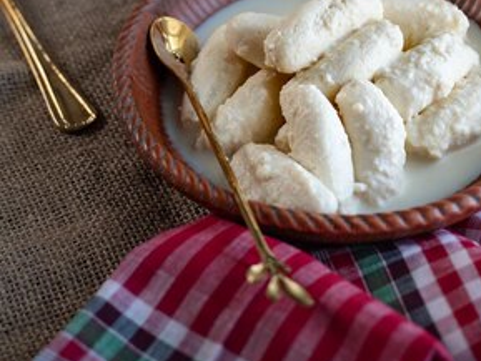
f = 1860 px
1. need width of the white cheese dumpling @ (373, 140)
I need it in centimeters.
2.2 cm or so.
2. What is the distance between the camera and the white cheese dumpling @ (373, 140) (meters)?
Somewhere near 0.763 m.
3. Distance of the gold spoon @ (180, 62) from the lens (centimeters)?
Close to 82.2 cm.
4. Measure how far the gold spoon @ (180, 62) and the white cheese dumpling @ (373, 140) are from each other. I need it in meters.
Roughly 0.107 m in a straight line.
